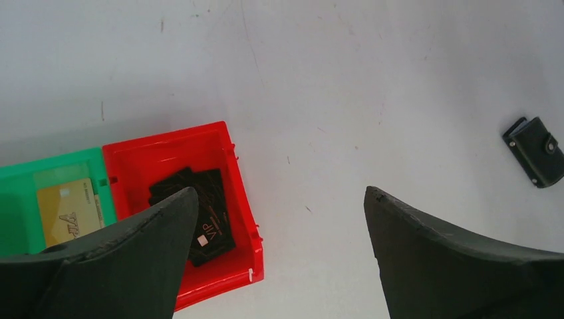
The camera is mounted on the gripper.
the tan credit card located at 69,211 axial distance ahead of gripper: 3 inches
side shift to align with the red tray located at 143,159: Left by 6 inches
the tan credit card located at 69,211 L/R of the fingertips: Left
the red tray located at 143,159 z-depth: 12 inches
